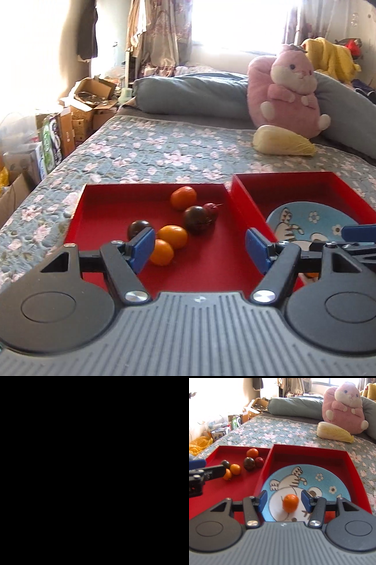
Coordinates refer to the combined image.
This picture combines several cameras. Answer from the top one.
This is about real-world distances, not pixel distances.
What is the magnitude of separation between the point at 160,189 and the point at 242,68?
2301 mm

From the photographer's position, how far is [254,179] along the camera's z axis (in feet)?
1.131

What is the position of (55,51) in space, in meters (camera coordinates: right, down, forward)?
(-1.156, -1.139, 1.304)

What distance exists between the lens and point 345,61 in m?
1.224

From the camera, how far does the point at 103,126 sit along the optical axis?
639 millimetres

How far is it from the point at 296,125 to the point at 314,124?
3.27 inches

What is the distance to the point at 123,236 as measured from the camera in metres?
0.283

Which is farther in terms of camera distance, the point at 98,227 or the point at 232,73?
the point at 232,73

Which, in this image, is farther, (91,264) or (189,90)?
(189,90)

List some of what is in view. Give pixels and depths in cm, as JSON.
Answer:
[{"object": "floral quilt", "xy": [148, 149], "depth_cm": 52.3}, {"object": "pink plush toy", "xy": [287, 95], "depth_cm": 63.6}, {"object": "napa cabbage", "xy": [283, 141], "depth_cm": 54.8}, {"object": "small red fruit", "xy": [211, 209], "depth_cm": 31.8}]

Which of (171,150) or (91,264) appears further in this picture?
(171,150)

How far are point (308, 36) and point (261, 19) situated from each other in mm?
565

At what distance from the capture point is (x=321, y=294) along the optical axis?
0.163 feet

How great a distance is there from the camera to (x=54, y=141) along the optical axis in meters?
1.323

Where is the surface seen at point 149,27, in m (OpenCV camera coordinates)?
(-0.432, -1.683, 1.799)

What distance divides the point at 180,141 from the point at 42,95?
1503 mm

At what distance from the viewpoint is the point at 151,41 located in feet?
6.365

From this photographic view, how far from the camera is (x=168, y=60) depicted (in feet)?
6.547
